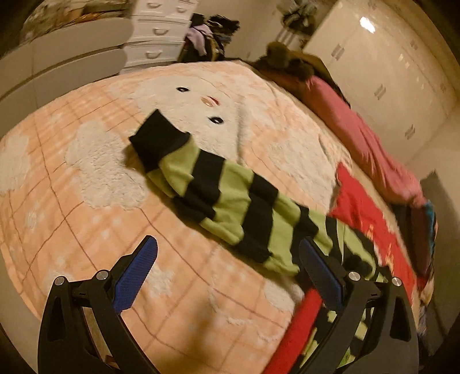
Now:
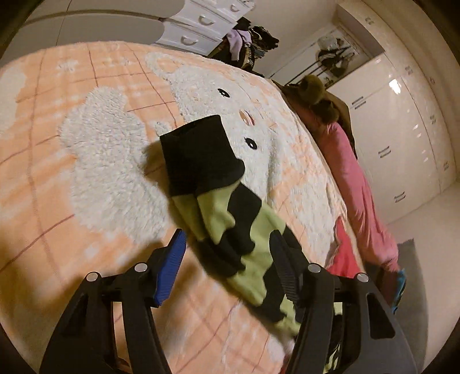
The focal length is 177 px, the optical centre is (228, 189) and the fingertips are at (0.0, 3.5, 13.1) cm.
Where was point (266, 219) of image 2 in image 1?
[231, 172]
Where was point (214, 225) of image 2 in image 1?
[175, 182]
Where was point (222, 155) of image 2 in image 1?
[165, 133]
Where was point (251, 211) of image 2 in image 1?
[213, 168]
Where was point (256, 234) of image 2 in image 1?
[224, 186]
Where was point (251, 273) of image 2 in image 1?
[223, 217]
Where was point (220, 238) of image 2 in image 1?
[185, 192]
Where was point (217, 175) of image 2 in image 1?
[164, 147]
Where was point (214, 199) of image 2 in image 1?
[166, 163]
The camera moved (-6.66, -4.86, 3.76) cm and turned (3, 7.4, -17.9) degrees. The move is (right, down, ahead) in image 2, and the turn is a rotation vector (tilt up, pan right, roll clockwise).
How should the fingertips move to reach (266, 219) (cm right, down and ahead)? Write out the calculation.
Same point in image 1: (231, 172)
Lens distortion: small
With the camera's turn undone = (231, 172) rotated by (-3, -7.4, 17.9) degrees = (212, 179)
Shift in x = 212 - 266 = -54 px
Pixels from centre = 212 - 228 = -16 px
Depth = (focal length × move right - pixels from centre × move ahead) / shift = (177 × (-6.66) - (-16) × 3.76) / (-54) = (-1178.82 - (-60.16)) / (-54) = -1118.66 / (-54) = 20.7 cm
Right of the camera = (x - centre x) × depth / focal length = (266 - 228) × 20.7 / 177 = 4.4 cm
Down from the camera = (y - centre y) × depth / focal length = (219 - 189) × 20.7 / 177 = 3.5 cm
From the fingertips = (right, down, depth) - fingertips = (4.4, 3.5, 20.7) - (0.0, 3.5, 13.1) = (4.4, 0.0, 7.6) cm
Is that point where the fingertips would close? no
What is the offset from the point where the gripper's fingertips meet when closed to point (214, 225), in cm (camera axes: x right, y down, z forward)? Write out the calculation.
Same point in image 1: (175, 182)
Lens distortion: small
With the camera's turn undone = (175, 182) rotated by (-3, -7.4, 17.9) degrees = (153, 171)
Shift in x = 153 - 214 = -61 px
Pixels from centre = 153 - 228 = -75 px
Depth = (focal length × move right - pixels from centre × move ahead) / shift = (177 × (-6.66) - (-75) × 3.76) / (-61) = (-1178.82 - (-282)) / (-61) = -896.82 / (-61) = 14.7 cm
Right of the camera = (x - centre x) × depth / focal length = (214 - 228) × 14.7 / 177 = -1.2 cm
Down from the camera = (y - centre y) × depth / focal length = (225 - 189) × 14.7 / 177 = 3.0 cm
From the fingertips = (right, down, depth) - fingertips = (-1.2, 3.0, 14.7) - (0.0, 3.5, 13.1) = (-1.2, -0.5, 1.6) cm
Is that point where the fingertips would close? no
